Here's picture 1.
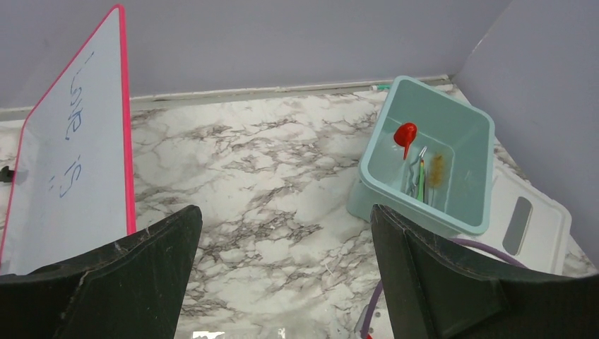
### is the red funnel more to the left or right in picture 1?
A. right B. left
A

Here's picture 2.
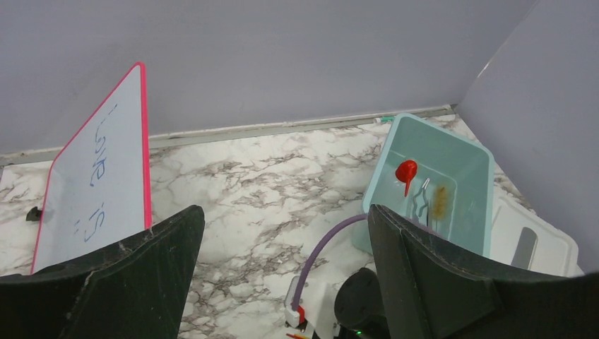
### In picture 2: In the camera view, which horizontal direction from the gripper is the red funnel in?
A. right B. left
A

